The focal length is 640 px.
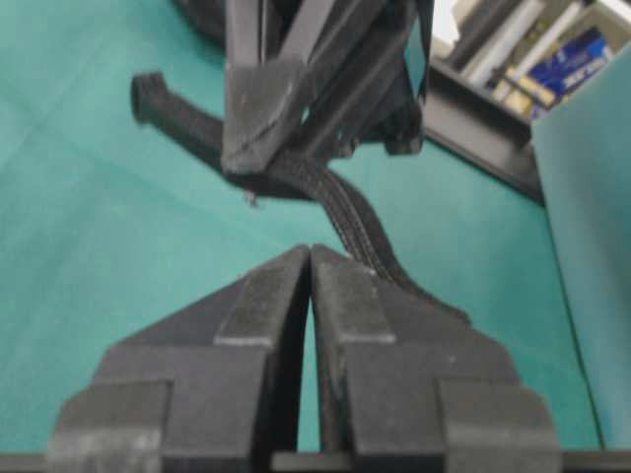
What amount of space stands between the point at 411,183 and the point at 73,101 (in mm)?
302

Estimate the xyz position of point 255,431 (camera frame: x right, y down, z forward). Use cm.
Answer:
(-0.6, 2.0, 7.0)

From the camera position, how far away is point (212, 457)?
65mm

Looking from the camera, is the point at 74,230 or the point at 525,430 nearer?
the point at 525,430

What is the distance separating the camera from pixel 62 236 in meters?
0.363

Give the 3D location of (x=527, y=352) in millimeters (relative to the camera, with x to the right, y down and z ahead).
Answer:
(173, 86, 515)

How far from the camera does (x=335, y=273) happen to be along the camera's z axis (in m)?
0.119

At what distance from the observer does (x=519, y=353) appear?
1.666 ft

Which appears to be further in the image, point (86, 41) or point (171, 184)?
point (86, 41)

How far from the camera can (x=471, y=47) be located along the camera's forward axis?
2.609 metres

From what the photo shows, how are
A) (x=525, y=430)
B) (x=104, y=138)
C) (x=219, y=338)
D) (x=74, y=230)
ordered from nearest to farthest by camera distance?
(x=525, y=430)
(x=219, y=338)
(x=74, y=230)
(x=104, y=138)

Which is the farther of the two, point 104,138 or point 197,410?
point 104,138

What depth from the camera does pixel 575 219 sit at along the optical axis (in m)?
0.630

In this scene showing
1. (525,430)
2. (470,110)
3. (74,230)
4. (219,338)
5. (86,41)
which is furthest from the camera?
(470,110)

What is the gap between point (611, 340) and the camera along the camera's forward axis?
1.673 ft

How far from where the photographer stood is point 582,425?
487 mm

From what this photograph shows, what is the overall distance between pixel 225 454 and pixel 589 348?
1.730ft

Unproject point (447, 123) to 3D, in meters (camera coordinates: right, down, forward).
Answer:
(0.152, -0.137, 0.725)

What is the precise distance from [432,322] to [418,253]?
0.433 meters

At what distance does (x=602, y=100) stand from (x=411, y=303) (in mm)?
676

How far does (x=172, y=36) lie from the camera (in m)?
0.552

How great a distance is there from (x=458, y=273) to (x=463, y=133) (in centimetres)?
24.8

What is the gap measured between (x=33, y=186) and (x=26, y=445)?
0.159m
